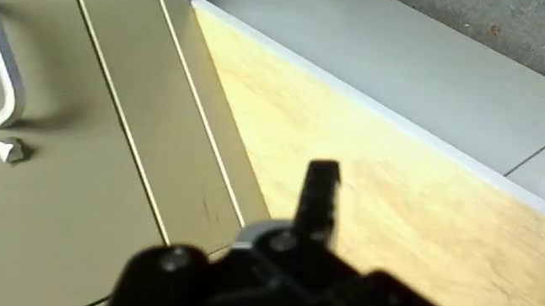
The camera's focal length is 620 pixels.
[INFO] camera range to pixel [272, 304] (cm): 12
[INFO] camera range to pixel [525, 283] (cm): 46
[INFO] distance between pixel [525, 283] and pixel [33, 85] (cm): 39
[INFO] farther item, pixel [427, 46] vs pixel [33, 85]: pixel [427, 46]
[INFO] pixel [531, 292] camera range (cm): 46
